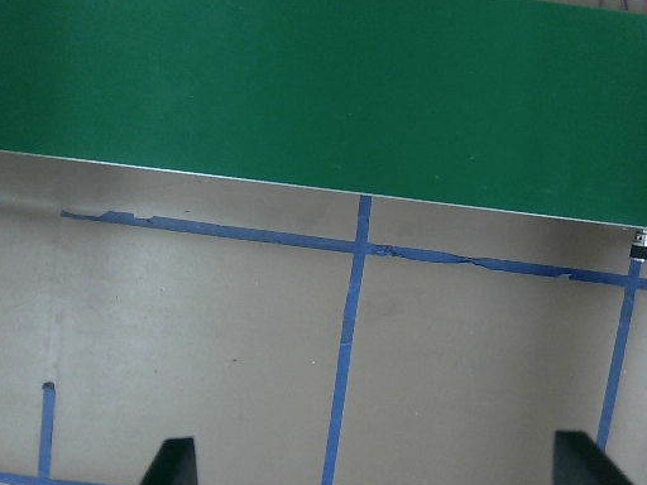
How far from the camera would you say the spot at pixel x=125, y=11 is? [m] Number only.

0.398

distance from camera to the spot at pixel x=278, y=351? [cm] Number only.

50.4

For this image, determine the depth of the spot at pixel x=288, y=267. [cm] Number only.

49.5

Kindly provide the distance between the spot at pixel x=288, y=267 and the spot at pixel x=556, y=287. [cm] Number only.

22.9

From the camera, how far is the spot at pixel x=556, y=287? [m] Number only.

0.501

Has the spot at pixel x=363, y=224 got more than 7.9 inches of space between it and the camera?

yes

